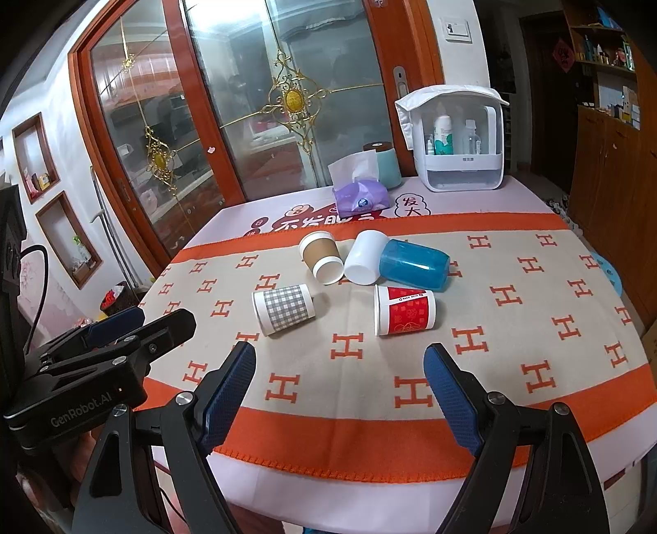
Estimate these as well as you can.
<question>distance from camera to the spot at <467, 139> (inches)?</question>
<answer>22.1 inches</answer>
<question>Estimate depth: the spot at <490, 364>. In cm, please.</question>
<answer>28.3 centimetres</answer>
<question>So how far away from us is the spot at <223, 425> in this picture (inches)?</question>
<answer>3.0 inches</answer>
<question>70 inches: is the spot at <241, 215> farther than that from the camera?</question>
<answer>No</answer>
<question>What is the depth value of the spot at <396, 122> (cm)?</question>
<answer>70.4 centimetres</answer>
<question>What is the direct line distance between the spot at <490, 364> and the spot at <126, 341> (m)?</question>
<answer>0.372 metres</answer>
